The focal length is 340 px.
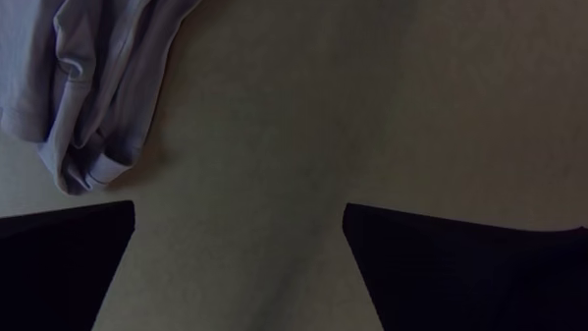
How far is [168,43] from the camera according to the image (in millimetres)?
204

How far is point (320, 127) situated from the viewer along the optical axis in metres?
0.214

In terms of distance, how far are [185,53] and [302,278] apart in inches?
6.85

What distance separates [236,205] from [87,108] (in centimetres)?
12.3

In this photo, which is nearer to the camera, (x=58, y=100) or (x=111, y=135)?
(x=58, y=100)

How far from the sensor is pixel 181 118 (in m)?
0.215

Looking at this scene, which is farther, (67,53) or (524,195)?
(524,195)

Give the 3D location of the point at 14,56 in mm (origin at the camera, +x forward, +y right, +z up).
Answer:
(154, -180, 67)

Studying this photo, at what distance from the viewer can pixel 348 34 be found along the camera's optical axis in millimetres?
208

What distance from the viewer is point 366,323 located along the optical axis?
229 mm

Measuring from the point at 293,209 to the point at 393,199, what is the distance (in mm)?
67

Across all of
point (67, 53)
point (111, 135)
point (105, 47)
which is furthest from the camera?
point (111, 135)

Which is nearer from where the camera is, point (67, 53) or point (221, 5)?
point (67, 53)

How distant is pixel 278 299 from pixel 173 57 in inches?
7.25

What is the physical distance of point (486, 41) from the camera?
208 millimetres

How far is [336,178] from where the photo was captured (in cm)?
21.8

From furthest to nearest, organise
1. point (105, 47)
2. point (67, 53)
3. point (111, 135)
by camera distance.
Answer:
point (111, 135), point (105, 47), point (67, 53)

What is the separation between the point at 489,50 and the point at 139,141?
26.0 cm

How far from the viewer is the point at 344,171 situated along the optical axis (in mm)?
217

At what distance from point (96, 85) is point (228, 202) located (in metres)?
0.121

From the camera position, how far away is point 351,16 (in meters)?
0.207

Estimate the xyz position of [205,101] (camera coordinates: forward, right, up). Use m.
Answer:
(0.213, -0.058, 0.042)

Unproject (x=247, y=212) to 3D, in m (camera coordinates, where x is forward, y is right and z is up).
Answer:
(0.221, -0.030, -0.031)
